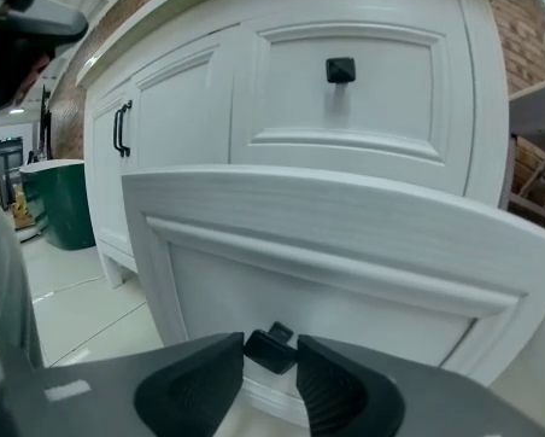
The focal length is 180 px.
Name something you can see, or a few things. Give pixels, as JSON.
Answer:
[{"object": "small black knob", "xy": [271, 349]}]

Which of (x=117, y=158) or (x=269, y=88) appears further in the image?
(x=117, y=158)

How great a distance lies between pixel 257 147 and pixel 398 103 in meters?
0.169

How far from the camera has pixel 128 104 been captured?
313mm

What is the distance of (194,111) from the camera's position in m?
0.254

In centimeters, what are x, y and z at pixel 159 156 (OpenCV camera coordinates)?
(-20.4, -11.8, 30.1)

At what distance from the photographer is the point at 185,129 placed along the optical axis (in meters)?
0.268

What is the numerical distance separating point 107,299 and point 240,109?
30.06 inches

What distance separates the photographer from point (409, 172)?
164 mm

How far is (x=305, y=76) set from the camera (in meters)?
0.187

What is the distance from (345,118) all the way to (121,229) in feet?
1.864

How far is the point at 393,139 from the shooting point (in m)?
0.167

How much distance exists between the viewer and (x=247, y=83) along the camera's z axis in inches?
8.39

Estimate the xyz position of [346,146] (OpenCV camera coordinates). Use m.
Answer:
(0.079, -0.079, 0.186)

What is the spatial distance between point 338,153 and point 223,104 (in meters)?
0.168

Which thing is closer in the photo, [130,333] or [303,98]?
[303,98]

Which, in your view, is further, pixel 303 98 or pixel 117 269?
pixel 117 269

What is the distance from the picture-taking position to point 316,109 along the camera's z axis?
192mm
